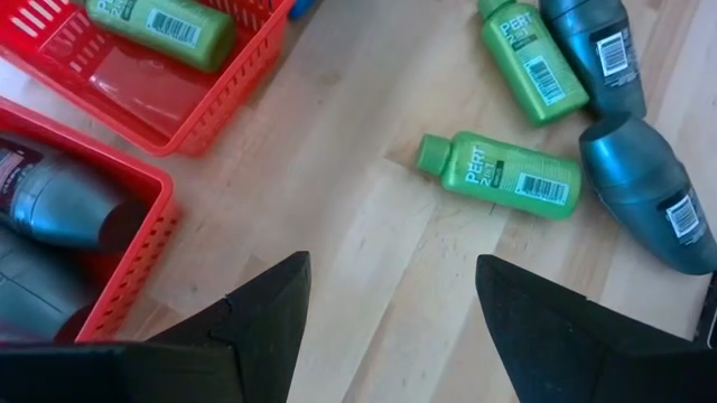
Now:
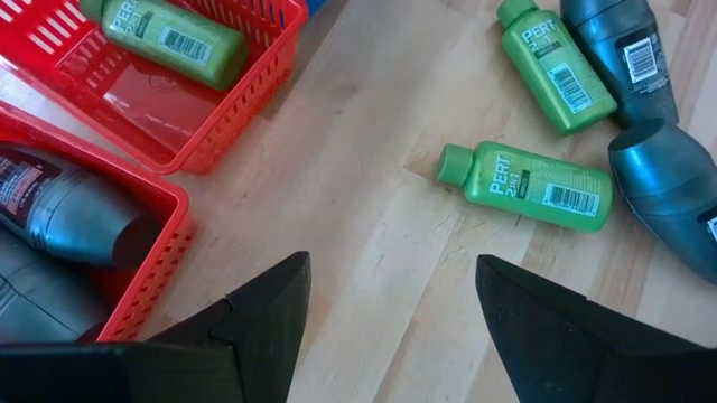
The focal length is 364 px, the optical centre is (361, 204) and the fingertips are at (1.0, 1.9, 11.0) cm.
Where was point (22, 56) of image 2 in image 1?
[6, 39]
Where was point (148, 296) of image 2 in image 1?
[135, 278]
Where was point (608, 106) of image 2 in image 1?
[581, 99]
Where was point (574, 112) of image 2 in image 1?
[547, 104]
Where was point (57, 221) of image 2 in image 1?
[41, 206]
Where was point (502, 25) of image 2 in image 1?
[482, 16]
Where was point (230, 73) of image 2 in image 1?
[219, 55]
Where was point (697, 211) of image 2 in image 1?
[657, 199]
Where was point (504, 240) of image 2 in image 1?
[479, 227]
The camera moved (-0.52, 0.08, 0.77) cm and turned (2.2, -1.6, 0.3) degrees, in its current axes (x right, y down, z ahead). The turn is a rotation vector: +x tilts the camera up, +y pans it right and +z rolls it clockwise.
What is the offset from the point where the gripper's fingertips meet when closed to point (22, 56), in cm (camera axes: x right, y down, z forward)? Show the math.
In image 1: (6, 39)
Lens distortion: small
Without the rotation = (6, 39) rotated by (-2.2, 1.6, -0.3) degrees = (30, 61)
Parallax in x = 30 − 22 = 8 px, too small to triangulate
Depth ≈ 21.5 cm
Right of the camera ≈ -20.2 cm
Down from the camera ≈ -8.9 cm
From the fingertips = (right, down, depth) − fingertips = (-20.2, -8.9, 21.5) − (1.0, 1.9, 11.0) = (-21.2, -10.8, 10.5) cm
Between the fingers? no
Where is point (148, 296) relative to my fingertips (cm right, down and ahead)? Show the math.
In image 1: (135, 278)
Lens distortion: small
Without the rotation = (135, 278) rotated by (-2.2, 1.6, -0.3) degrees = (147, 292)
Parallax in y = 292 − 296 = -4 px, too small to triangulate
Depth ≈ 18.1 cm
Right of the camera = (x − centre x) × depth ÷ focal length = (148 − 361) × 18.1 ÷ 364 = -10.6 cm
Down from the camera = (y − centre y) × depth ÷ focal length = (296 − 204) × 18.1 ÷ 364 = 4.6 cm
From the fingertips = (right, down, depth) − fingertips = (-10.6, 4.6, 18.1) − (1.0, 1.9, 11.0) = (-11.6, 2.7, 7.1) cm
Between the fingers? no
